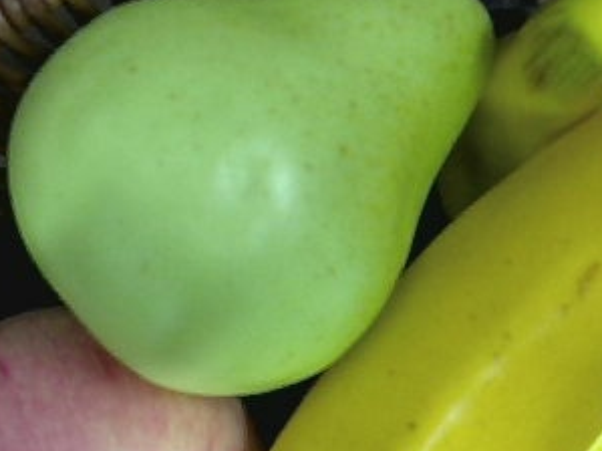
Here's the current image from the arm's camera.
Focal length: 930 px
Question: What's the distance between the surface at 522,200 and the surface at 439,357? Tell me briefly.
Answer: 3.1 cm or so.

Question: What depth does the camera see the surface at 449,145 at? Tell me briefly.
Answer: Roughly 17.0 cm.

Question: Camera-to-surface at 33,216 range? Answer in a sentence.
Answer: It's about 14.3 cm away.

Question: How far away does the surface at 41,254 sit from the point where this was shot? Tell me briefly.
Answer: Estimated at 14.6 cm.

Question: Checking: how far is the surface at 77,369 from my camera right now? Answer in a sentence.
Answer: I'd say 16.0 cm.

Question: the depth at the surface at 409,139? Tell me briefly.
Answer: Roughly 15.4 cm.

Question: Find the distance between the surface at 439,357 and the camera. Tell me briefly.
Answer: Roughly 15.2 cm.

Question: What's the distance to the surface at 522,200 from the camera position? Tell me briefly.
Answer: Maybe 16.1 cm.

